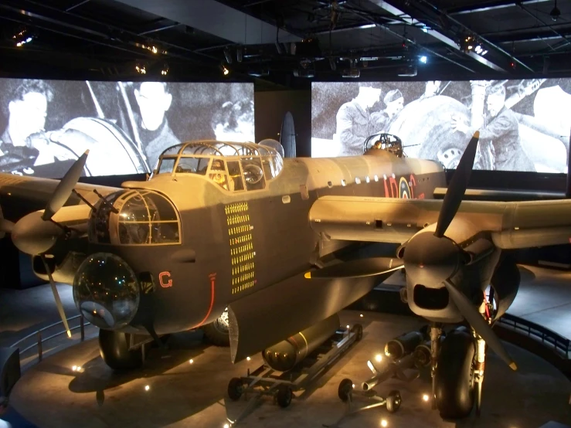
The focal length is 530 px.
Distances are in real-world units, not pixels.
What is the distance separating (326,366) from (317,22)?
36.0ft

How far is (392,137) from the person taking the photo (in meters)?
15.4

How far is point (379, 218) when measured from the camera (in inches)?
360

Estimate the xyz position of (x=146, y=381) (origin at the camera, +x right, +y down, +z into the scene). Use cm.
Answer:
(-257, 309, 987)

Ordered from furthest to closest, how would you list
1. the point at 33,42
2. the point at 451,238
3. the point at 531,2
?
the point at 33,42
the point at 531,2
the point at 451,238

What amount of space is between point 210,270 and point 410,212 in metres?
3.70

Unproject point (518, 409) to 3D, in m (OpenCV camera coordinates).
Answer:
(3.75, 3.16, 8.63)

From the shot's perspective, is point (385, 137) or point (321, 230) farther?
point (385, 137)

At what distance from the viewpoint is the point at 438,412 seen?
8.58m

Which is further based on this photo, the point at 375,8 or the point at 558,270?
the point at 558,270

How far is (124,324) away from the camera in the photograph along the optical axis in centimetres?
702

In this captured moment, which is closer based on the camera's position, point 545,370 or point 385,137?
point 545,370

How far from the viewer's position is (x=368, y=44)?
20547 millimetres

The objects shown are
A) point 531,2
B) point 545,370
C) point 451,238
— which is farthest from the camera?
point 531,2

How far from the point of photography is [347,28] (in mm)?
16266

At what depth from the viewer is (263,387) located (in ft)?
30.1

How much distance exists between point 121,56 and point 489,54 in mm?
13141

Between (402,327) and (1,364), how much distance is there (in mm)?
8349

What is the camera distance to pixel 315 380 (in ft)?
31.9

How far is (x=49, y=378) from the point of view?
988 cm

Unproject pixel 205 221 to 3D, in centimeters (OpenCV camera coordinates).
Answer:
(-110, 10, 730)

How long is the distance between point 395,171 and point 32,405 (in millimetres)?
9658

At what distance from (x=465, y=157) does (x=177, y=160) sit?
4119 mm
